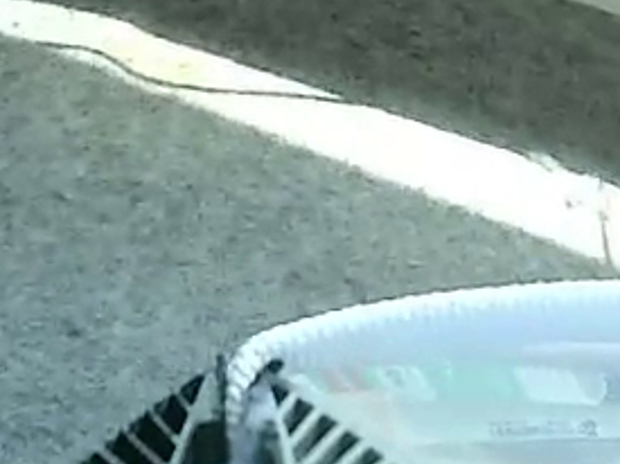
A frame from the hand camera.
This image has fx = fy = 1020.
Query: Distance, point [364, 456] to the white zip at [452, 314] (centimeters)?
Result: Straight line: 4.8 cm.
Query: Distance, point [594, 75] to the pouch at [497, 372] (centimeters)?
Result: Straight line: 33.8 cm.
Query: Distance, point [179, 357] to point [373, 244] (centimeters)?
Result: Straight line: 9.1 cm.
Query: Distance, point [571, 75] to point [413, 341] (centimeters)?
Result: Straight line: 33.9 cm.
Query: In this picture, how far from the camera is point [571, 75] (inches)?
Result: Estimated at 18.5 in.
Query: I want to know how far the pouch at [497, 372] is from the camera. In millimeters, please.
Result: Around 164 mm.
